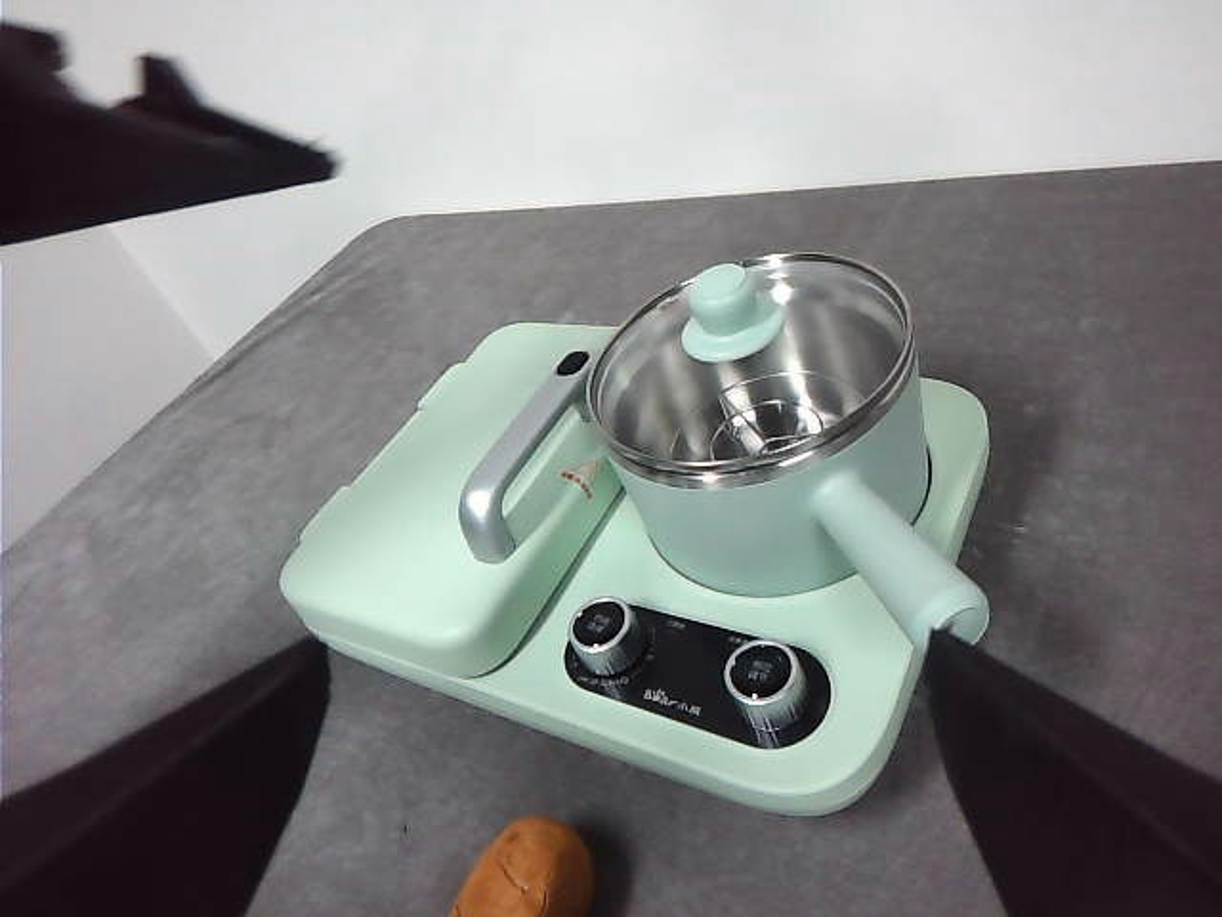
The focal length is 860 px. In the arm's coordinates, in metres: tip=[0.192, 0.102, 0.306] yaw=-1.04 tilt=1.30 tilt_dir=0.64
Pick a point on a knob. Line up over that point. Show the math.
Knob: at (766, 682)
Going straight down, the gripper lands: below the image
Offset right in the image ≈ -0.016 m
Offset up in the image ≈ 0.150 m
Image right, in the arm's axes = (cos(yaw), sin(yaw)) = (cos(-1.04), sin(-1.04)) = (0.506, -0.862)
Image up, in the arm's axes = (-sin(yaw), cos(yaw)) = (0.862, 0.506)
Move = offset right × image right + offset up × image up = -0.016 × (0.506, -0.862) + 0.150 × (0.862, 0.506) = (0.121, 0.090) m
Target = tip + move = (0.192, 0.102) + (0.121, 0.090) = (0.313, 0.192) m
Length of the move = √(0.121² + 0.090²) = 0.151 m
Lined up before moving (within 0.02 m)? 0.151 ≥ 0.02, so no
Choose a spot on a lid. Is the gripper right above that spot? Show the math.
Lid: at (766, 362)
Going straight down, the gripper lands: below the image
Offset right in the image ≈ 0.020 m
Offset up in the image ≈ 0.277 m
Image right, in the arm's axes = (cos(yaw), sin(yaw)) = (cos(-1.04), sin(-1.04)) = (0.506, -0.862)
Image up, in the arm's axes = (-sin(yaw), cos(yaw)) = (0.862, 0.506)
Move = offset right × image right + offset up × image up = 0.020 × (0.506, -0.862) + 0.277 × (0.862, 0.506) = (0.249, 0.123) m
Target = tip + move = (0.192, 0.102) + (0.249, 0.123) = (0.441, 0.225) m
Length of the move = √(0.249² + 0.123²) = 0.278 m
Lined up (within 0.02 m)? 0.278 ≥ 0.02, so no
